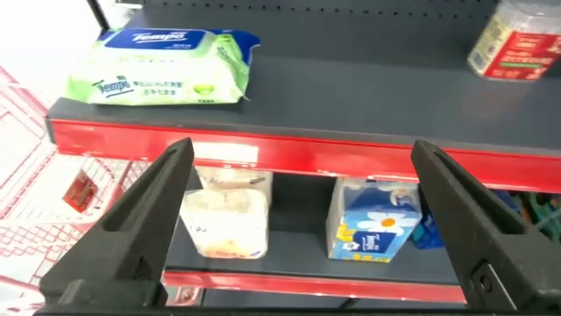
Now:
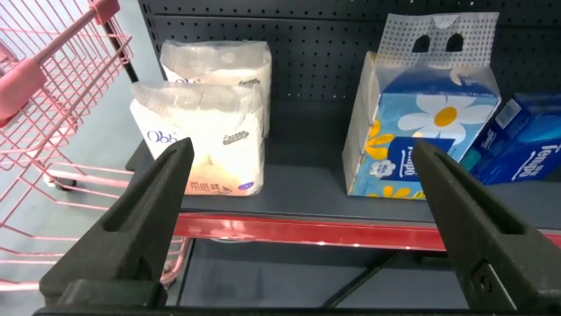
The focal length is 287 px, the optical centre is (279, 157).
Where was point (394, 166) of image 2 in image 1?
[358, 244]
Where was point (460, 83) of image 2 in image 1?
[396, 204]
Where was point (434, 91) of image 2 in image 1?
[378, 209]
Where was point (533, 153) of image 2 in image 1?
hidden
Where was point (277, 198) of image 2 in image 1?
[277, 260]
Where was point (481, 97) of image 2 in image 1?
[409, 214]
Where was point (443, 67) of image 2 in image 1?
[387, 189]
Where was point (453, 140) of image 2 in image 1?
[396, 233]
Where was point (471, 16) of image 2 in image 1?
hidden
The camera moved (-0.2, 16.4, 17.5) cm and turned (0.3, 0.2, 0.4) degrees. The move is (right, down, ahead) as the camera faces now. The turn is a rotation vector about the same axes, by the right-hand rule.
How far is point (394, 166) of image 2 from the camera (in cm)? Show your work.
Match in image 1: (358, 244)
Lens distortion: small
With the camera's turn undone = (358, 244) rotated by (-0.3, -0.2, -0.4) degrees = (358, 245)
Shift in y = 245 - 166 = 79 px
Pixels from centre = 245 - 157 = 88 px
Depth = (focal length * move down - pixels from centre * move ahead) / shift = (287 * 16.4 - 88 * 17.5) / 79 = (4706.8 - 1540) / 79 = 3166.8 / 79 = 40.1 cm
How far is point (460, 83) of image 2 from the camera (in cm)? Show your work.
Match in image 1: (396, 204)
Lens distortion: small
With the camera's turn undone = (396, 204) rotated by (-0.3, -0.2, -0.4) degrees = (395, 205)
Shift in y = 205 - 83 = 122 px
Pixels from centre = 205 - 157 = 48 px
Depth = (focal length * move down - pixels from centre * move ahead) / shift = (287 * 16.4 - 48 * 17.5) / 122 = (4706.8 - 840) / 122 = 3866.8 / 122 = 31.7 cm
